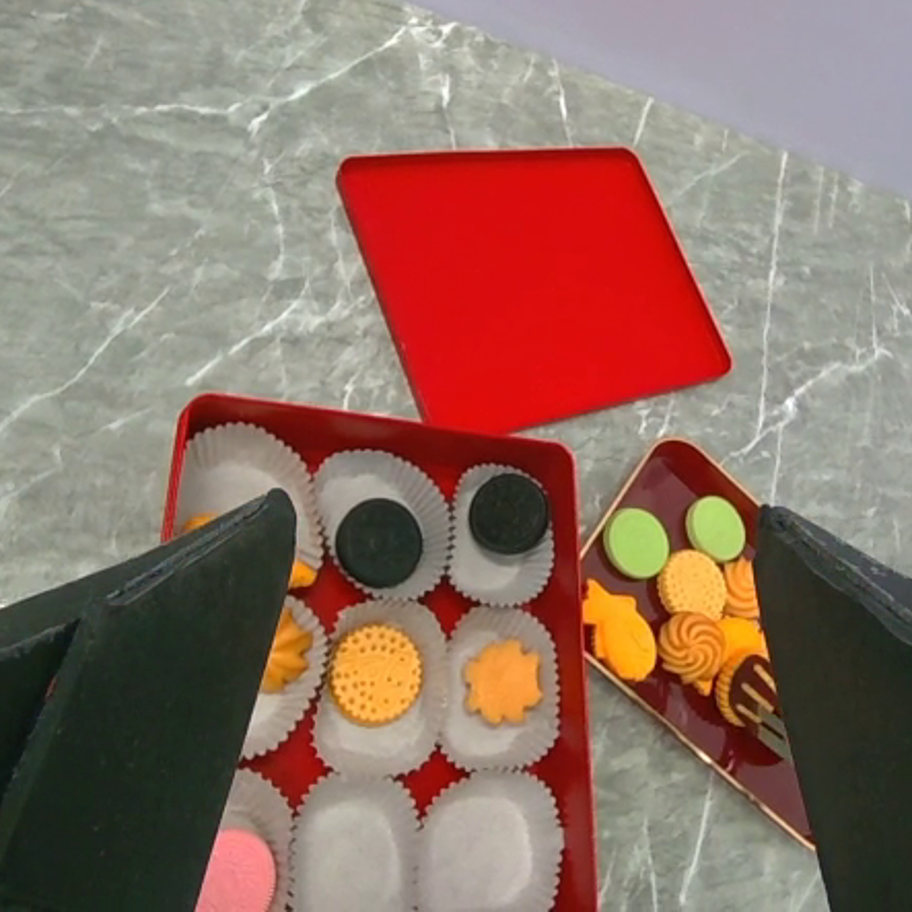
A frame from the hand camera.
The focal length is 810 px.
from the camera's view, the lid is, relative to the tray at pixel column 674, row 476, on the left.
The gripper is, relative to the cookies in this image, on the right.
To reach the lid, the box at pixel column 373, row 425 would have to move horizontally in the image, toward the right.
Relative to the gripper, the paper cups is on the left.
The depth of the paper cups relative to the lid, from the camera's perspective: closer.
